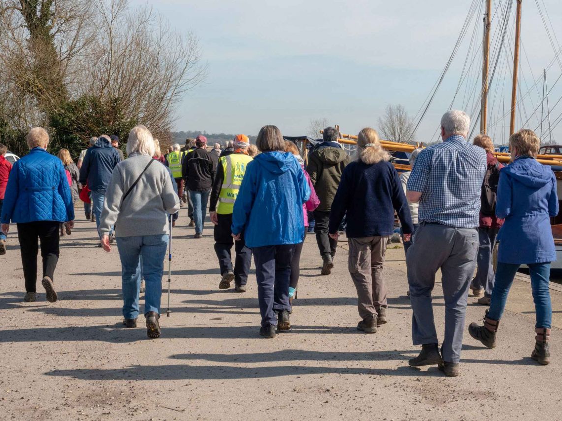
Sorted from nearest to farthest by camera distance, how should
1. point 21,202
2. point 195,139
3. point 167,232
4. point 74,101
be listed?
point 167,232 < point 21,202 < point 195,139 < point 74,101

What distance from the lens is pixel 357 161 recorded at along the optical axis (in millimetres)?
6314

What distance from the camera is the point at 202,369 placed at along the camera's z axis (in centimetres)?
531

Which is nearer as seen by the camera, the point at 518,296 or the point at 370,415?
the point at 370,415

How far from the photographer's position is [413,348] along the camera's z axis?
5.87 meters

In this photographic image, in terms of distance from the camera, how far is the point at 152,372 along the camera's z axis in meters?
5.22

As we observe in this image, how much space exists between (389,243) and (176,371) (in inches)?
335

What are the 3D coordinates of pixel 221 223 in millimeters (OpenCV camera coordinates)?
(-749, 161, 8480)

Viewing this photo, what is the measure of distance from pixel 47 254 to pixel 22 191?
0.76m

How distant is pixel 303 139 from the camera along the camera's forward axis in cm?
2809

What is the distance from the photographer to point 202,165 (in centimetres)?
1388

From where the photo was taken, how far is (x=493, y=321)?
18.9 feet

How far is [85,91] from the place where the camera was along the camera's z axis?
31.0m

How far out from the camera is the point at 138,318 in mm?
7080

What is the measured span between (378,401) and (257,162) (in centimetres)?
256

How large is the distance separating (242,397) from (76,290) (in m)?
4.39

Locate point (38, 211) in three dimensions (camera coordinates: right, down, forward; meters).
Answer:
(-2.66, 0.02, 7.42)

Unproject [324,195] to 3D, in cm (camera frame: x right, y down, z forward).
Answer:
(60, -20, 928)

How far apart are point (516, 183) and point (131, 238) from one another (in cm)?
342

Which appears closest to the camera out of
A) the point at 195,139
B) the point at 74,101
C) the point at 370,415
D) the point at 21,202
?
the point at 370,415

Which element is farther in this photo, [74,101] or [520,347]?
[74,101]

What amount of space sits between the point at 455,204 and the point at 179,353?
2595mm

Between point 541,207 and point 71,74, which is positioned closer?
point 541,207
